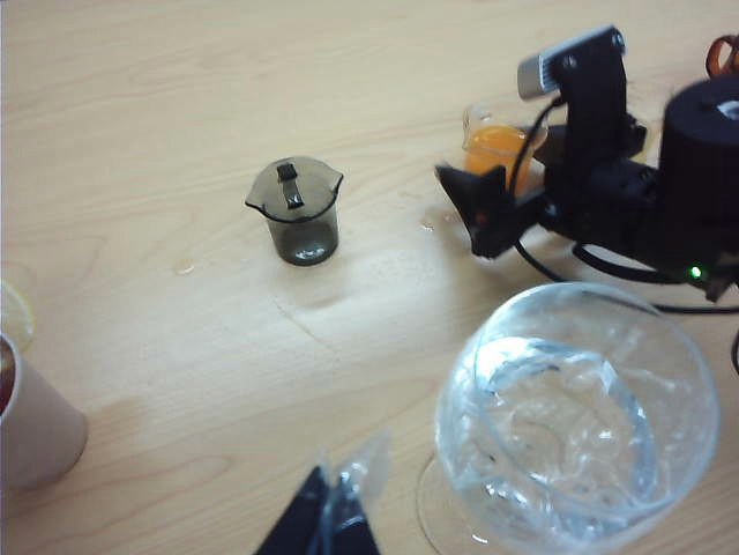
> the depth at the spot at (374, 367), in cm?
35.9 centimetres
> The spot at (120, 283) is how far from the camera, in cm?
39.5 centimetres
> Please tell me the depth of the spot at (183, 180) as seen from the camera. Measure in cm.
44.8 centimetres
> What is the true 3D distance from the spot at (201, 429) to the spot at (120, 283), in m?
0.135 metres
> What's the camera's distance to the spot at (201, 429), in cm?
33.7 centimetres
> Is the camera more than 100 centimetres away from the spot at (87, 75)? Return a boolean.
False
